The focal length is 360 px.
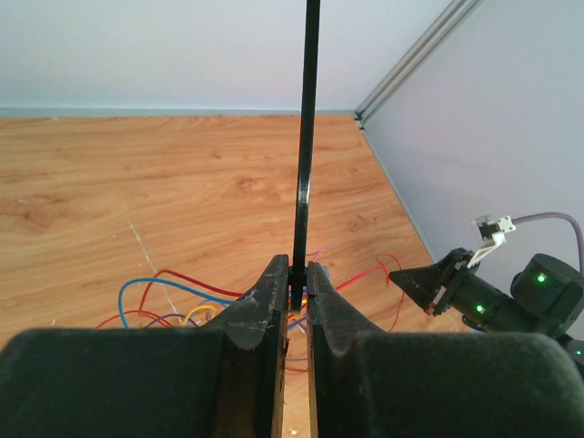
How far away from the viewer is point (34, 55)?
453 mm

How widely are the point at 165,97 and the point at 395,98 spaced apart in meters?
0.536

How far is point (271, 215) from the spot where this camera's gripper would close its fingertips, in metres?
0.478

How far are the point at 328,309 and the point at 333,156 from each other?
2.339ft

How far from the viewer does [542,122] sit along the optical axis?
636 millimetres

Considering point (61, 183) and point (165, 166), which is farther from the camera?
point (165, 166)

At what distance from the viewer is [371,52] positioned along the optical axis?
2.436ft

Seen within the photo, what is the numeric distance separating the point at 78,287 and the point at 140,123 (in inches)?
11.19

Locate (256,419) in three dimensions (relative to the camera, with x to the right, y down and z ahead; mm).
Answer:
(-6, 31, 55)

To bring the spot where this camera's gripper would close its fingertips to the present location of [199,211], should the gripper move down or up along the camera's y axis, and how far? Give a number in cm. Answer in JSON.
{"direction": "up", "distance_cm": 3.6}

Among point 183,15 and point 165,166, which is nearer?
point 183,15

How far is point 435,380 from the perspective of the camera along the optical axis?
31 millimetres

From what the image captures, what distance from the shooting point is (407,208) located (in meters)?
0.878

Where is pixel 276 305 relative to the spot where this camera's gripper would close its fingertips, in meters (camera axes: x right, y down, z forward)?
(-0.005, 0.003, -0.055)

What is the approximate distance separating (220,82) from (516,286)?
1.843ft

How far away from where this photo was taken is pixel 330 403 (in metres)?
0.044

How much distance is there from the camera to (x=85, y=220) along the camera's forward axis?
47.1 cm

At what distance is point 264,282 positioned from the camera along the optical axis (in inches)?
4.45

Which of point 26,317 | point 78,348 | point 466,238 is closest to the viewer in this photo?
point 78,348

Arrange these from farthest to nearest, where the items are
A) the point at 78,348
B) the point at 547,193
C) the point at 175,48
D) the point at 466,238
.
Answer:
the point at 466,238, the point at 547,193, the point at 175,48, the point at 78,348

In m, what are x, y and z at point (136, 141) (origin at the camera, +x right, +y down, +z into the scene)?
(-0.256, -0.128, 0.562)

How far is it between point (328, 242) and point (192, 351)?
0.633 meters

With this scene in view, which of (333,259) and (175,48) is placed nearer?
(175,48)

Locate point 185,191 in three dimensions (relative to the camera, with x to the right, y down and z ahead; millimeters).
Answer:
(-177, -49, 564)

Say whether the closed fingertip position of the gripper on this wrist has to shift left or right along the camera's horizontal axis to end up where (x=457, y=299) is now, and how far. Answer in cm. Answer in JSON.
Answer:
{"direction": "right", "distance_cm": 22.4}

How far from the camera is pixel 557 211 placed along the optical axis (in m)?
0.641

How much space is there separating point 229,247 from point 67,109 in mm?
321
